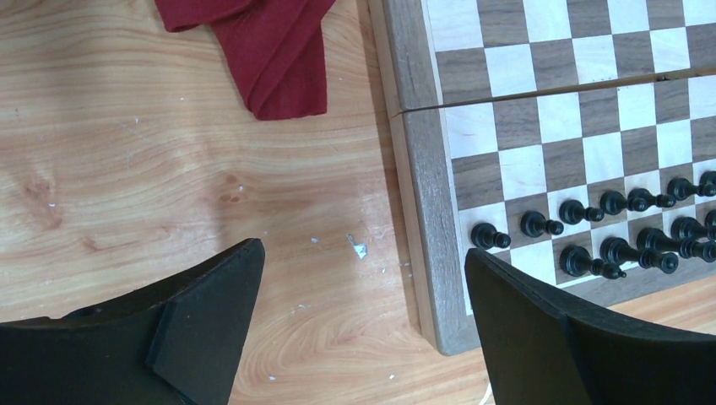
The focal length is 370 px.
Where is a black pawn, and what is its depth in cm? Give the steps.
Position in the image: (535, 224)
Endpoints: (522, 219), (557, 235)
Size in pixels = sqrt((557 - 522)^2 + (235 - 219)^2) = 38 px
Real size: about 2.2 cm
Depth = focal length * real size / size in pixels = 370 * 2.2 / 38 = 21.4 cm
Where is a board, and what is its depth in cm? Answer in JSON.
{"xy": [498, 158], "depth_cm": 21.2}
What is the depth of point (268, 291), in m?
0.212
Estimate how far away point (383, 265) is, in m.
0.228
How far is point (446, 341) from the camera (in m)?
0.212
